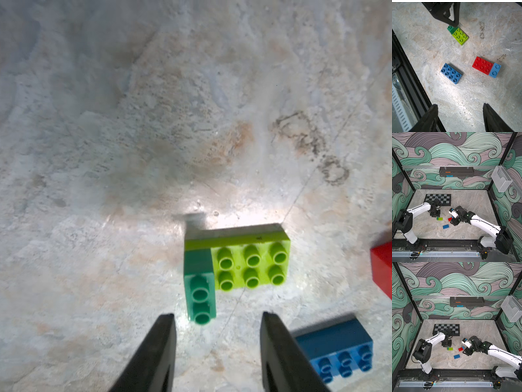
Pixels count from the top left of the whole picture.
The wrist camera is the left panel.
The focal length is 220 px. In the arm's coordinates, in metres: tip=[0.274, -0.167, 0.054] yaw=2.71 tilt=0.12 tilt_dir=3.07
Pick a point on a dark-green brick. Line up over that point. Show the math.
Dark-green brick: pixel (199, 291)
Where the gripper would land: (212, 291)
Error right in the image ≈ -0.008 m
Error up in the image ≈ 0.000 m
Image right, in the arm's axes = (cos(yaw), sin(yaw)) = (cos(2.71), sin(2.71)) = (-0.908, 0.418)
Image up, in the arm's axes = (-sin(yaw), cos(yaw)) = (-0.418, -0.908)
Move = error right × image right + error up × image up = -0.008 × (-0.908, 0.418) + 0.000 × (-0.418, -0.908) = (0.007, -0.003) m
Goal = tip + move = (0.274, -0.167) + (0.007, -0.003) = (0.281, -0.170) m
Distance to move = √(0.007² + (-0.003)²) = 0.008 m
Already lined up (within 0.02 m)? 0.008 < 0.02, so yes
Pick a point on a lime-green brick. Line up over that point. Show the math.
Lime-green brick: pixel (251, 268)
Where the gripper would land: (212, 291)
Error right in the image ≈ 0.025 m
Error up in the image ≈ -0.006 m (as if seen from straight overhead; perspective puts the point's pixel above the landing spot)
Image right, in the arm's axes = (cos(yaw), sin(yaw)) = (cos(2.71), sin(2.71)) = (-0.908, 0.418)
Image up, in the arm's axes = (-sin(yaw), cos(yaw)) = (-0.418, -0.908)
Move = error right × image right + error up × image up = 0.025 × (-0.908, 0.418) + (-0.006) × (-0.418, -0.908) = (-0.020, 0.016) m
Goal = tip + move = (0.274, -0.167) + (-0.020, 0.016) = (0.254, -0.151) m
Distance to move = √((-0.020)² + 0.016²) = 0.026 m
Already lined up (within 0.02 m)? 0.026 ≥ 0.02, so no
